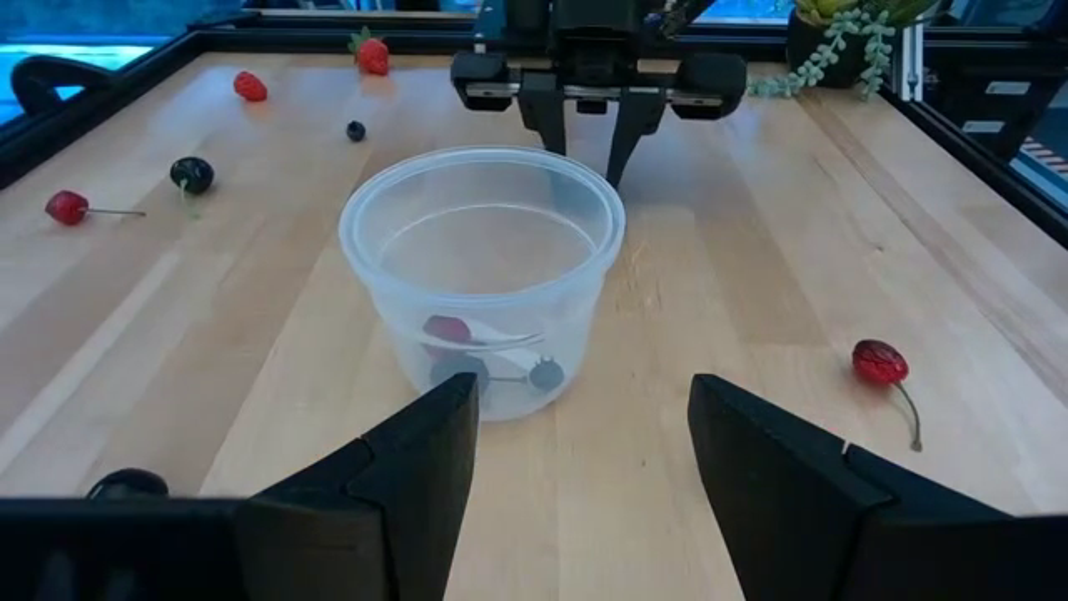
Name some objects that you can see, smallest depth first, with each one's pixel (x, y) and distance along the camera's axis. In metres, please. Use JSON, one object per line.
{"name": "red strawberry", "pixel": [448, 329], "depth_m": 0.179}
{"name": "black berry", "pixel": [546, 374], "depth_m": 0.218}
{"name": "red strawberry", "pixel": [875, 361], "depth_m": 0.249}
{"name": "clear plastic container", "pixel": [493, 262], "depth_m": 0.266}
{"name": "red strawberry", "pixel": [67, 207], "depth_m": 0.332}
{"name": "black berry", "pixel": [194, 176], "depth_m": 0.362}
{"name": "red strawberry", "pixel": [247, 85], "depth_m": 0.479}
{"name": "green potted plant", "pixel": [836, 44], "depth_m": 0.494}
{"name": "red strawberry", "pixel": [371, 55], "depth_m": 0.529}

